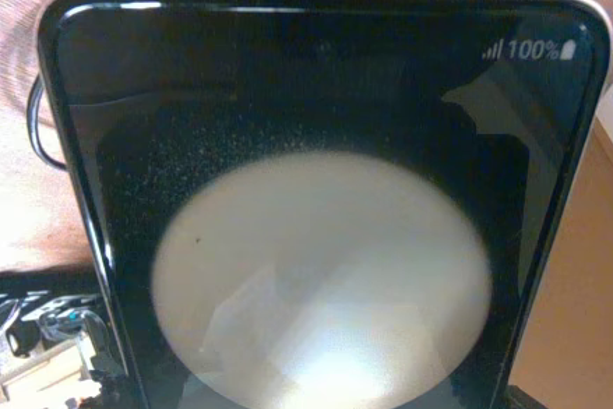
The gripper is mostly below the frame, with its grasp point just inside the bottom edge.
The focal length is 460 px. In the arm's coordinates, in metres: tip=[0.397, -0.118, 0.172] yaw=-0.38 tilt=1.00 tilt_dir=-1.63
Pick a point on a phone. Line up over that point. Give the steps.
Phone: pixel (321, 141)
Going straight down, the gripper lands at: (322, 406)
Error right in the image ≈ 0.018 m
Error up in the image ≈ 0.038 m
Image right, in the arm's axes = (cos(yaw), sin(yaw)) = (cos(-0.38), sin(-0.38)) = (0.929, -0.371)
Image up, in the arm's axes = (-sin(yaw), cos(yaw)) = (0.371, 0.929)
Move = error right · image right + error up · image up = 0.018 · (0.929, -0.371) + 0.038 · (0.371, 0.929) = (0.031, 0.029) m
Target = tip + move = (0.397, -0.118) + (0.031, 0.029) = (0.428, -0.089) m
Distance to move = √(0.031² + 0.029²) = 0.042 m
Lined up already (within 0.02 m)? 0.042 ≥ 0.02, so no
